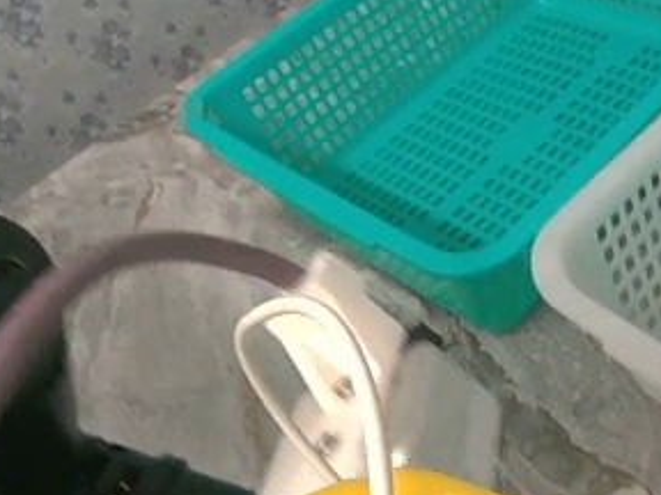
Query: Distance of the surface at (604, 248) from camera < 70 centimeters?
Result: yes
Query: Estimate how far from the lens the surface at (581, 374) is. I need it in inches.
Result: Close to 19 inches.
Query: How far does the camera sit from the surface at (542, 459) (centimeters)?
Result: It's about 45 centimeters away.
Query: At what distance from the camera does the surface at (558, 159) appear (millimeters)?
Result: Close to 578 millimeters.
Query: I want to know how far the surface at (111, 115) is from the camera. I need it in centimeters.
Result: About 83 centimeters from the camera.
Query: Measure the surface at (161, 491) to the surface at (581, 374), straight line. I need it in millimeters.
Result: The distance is about 289 millimeters.
